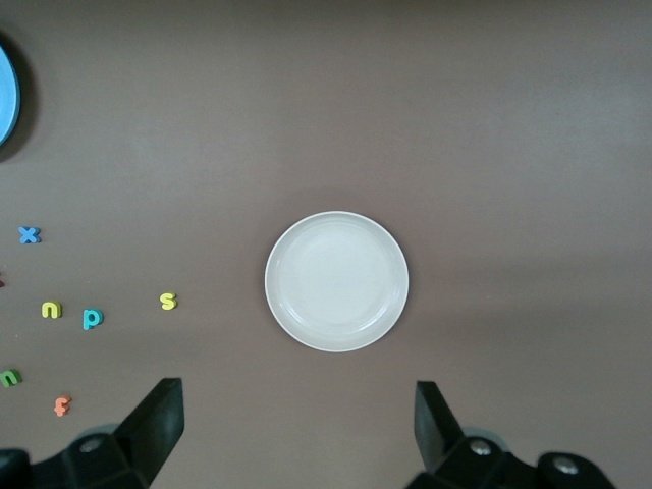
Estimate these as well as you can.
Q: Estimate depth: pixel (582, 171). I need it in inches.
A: 20.9
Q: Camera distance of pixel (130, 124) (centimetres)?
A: 55.1
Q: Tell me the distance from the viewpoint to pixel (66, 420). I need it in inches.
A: 24.1
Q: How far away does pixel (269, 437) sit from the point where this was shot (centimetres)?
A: 60.0
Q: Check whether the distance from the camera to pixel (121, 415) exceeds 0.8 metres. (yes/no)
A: no
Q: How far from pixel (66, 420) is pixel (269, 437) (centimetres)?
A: 32.1
